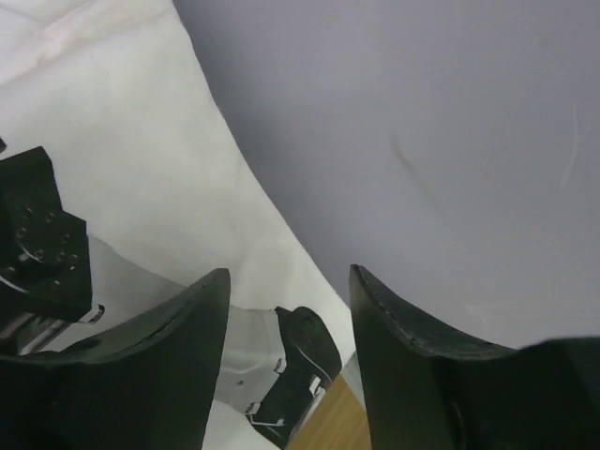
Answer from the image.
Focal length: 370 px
tcp to the white cloth @ column 78, row 47 along the approach axis, how far
[1] 2.5 cm [2] 7.8 cm [3] 5.3 cm [4] 3.6 cm
-> 3
what's the side-to-side gap from the fingers to the white cloth @ column 78, row 47
[1] 7.4 cm right [2] 7.4 cm left
-> 2
